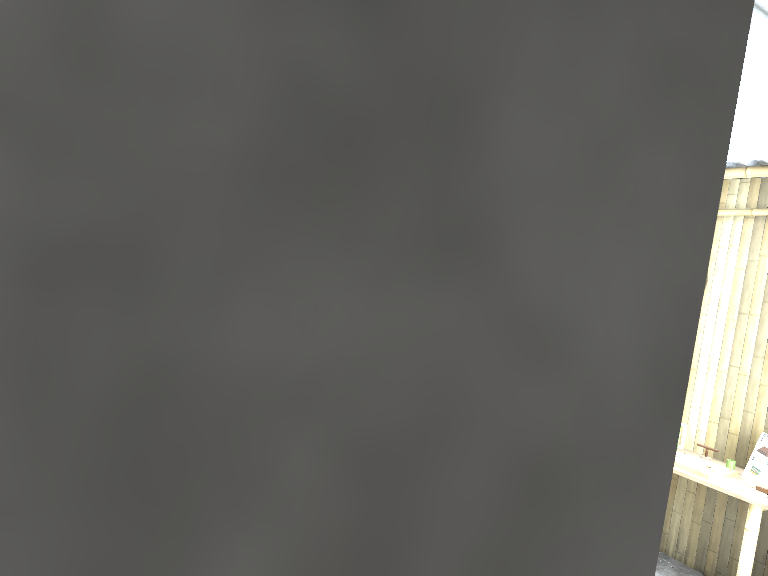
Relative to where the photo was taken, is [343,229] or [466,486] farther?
[466,486]

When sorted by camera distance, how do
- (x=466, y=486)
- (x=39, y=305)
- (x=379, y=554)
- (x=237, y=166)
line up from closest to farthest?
1. (x=39, y=305)
2. (x=237, y=166)
3. (x=379, y=554)
4. (x=466, y=486)

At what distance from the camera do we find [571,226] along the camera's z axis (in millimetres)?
316

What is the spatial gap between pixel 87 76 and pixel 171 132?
3.0 cm

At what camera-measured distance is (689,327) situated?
15.17 inches

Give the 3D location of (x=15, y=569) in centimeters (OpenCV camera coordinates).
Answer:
(-12.4, 9.5, 19.3)

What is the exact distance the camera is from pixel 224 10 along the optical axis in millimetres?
209

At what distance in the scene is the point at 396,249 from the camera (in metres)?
0.258

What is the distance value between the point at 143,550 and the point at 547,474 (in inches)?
8.45

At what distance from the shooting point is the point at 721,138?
0.382 metres

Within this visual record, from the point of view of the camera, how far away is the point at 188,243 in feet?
0.693

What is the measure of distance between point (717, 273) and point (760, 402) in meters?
0.873

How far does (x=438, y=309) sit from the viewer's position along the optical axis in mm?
274

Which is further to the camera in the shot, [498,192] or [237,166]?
[498,192]

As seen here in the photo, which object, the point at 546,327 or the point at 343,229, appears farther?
the point at 546,327

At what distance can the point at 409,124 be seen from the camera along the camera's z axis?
255mm

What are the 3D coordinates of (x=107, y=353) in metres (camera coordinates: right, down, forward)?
(-0.097, 0.023, 0.201)

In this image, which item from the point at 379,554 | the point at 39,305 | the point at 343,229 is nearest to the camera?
the point at 39,305

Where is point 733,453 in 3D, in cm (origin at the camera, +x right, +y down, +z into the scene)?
(222.8, 105.5, 366.1)

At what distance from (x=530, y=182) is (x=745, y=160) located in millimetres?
3776

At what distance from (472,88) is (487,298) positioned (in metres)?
0.102

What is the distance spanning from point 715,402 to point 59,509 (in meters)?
4.320

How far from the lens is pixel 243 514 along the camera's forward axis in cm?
23.3
